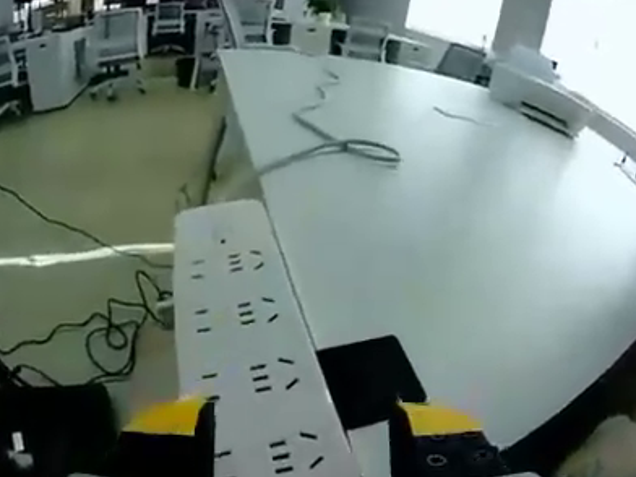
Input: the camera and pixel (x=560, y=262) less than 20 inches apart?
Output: Yes.
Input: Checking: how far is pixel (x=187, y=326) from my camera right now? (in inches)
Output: 7.0
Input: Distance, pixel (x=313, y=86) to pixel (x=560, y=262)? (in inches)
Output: 22.3
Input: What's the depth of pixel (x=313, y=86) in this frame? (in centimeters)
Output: 66.7
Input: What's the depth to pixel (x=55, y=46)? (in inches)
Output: 79.7
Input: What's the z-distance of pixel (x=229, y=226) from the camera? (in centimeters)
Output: 24.6
